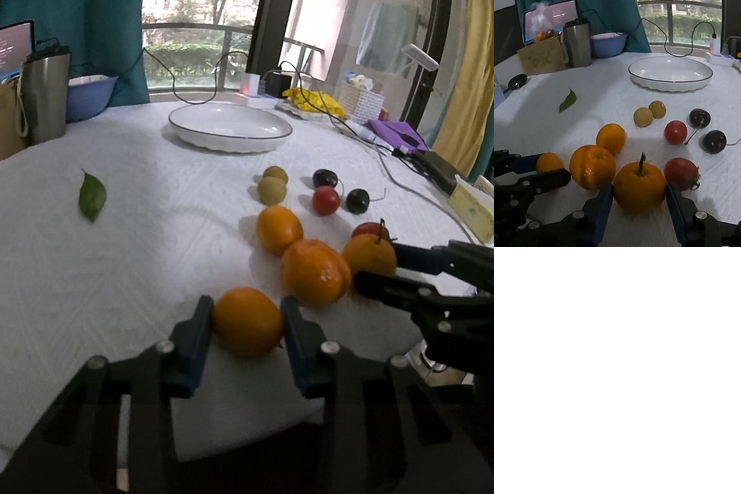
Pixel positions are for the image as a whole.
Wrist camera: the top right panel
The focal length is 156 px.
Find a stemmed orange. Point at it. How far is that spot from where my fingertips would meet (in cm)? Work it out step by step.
Where the fingertips would meet: at (641, 187), depth: about 12.9 cm
Stemmed orange: at (640, 186), depth: about 10.6 cm
Ahead = object depth - fingertip depth = 10.6 - 12.9 = -2.3 cm
Right of the fingertips: about -0.1 cm
Down from the fingertips: about -0.7 cm
Straight-line distance = sqrt(ahead^2 + right^2 + down^2) = sqrt((-2.3)^2 + (-0.1)^2 + (-0.7)^2) = 2.4 cm
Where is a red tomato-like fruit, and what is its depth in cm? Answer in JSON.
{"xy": [681, 174], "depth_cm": 12.1}
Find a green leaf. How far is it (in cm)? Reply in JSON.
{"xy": [568, 101], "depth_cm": 27.8}
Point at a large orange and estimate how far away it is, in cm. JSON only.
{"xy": [592, 166], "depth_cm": 12.8}
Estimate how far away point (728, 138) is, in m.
0.182
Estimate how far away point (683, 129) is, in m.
0.172
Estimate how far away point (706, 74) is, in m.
0.295
